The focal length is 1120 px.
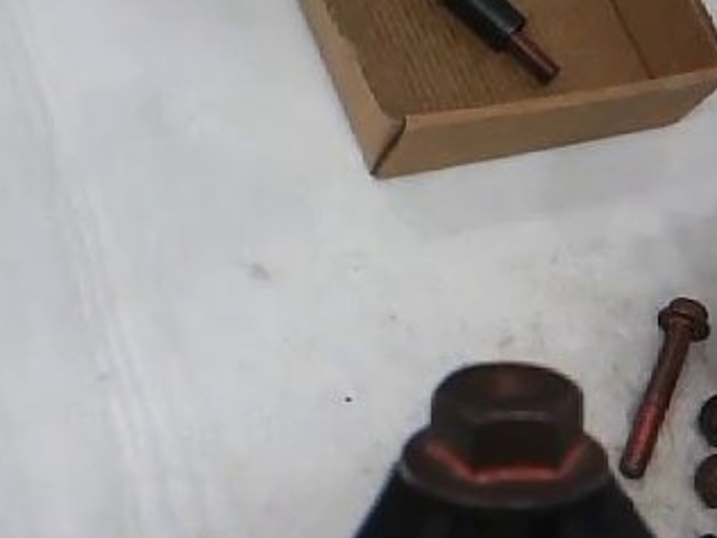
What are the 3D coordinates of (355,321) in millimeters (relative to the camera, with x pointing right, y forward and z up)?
(-1, 400, -18)

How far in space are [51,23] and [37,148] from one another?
54 millimetres

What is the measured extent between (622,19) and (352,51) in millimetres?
154

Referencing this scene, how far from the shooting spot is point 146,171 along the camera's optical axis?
0.407 meters

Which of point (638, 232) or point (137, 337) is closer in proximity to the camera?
point (137, 337)

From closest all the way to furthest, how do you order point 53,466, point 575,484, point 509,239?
point 575,484
point 53,466
point 509,239

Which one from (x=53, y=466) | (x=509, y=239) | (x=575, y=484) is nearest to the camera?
(x=575, y=484)

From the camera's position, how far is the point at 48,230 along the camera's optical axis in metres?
0.387

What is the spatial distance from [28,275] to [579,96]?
20.9cm

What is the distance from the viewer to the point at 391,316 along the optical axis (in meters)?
0.405

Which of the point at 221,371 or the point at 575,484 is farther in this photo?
the point at 221,371

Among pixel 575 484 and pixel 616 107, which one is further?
pixel 616 107

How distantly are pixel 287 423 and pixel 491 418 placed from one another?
0.276 metres

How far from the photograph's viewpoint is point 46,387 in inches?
14.30

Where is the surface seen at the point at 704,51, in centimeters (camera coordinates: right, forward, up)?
(14.7, 46.2, 9.3)

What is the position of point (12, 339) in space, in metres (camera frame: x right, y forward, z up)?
(-0.107, 0.367, -0.022)

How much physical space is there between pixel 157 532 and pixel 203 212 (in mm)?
113

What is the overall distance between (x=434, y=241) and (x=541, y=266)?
4.4cm

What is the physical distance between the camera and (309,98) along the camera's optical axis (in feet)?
1.439

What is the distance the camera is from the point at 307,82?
44.1cm

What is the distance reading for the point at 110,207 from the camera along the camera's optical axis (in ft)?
1.300

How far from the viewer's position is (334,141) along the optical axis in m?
0.432

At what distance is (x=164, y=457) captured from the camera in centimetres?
36.2
